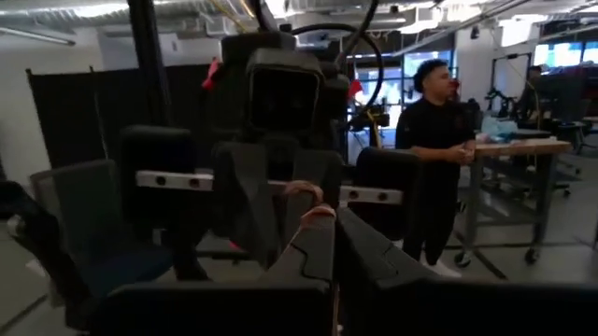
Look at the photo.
What's the depth to the surface at column 575, row 291, in cm?
3.5 centimetres.
What is the Euclidean distance between the surface at column 575, row 291 and the surface at column 361, row 263, in cm?
3.8 centimetres.
Tell me how far into the scene the surface at column 327, row 265 sits, measured from the camera. Answer in cm.
6.6 centimetres.
Depth of the surface at column 348, row 229 from the viewer, in cm?
8.5 centimetres.
The surface at column 305, row 266 — depth, in cm?
6.5 centimetres.
Depth of the surface at column 401, row 259 from the viewer, in cm?
6.7 centimetres.
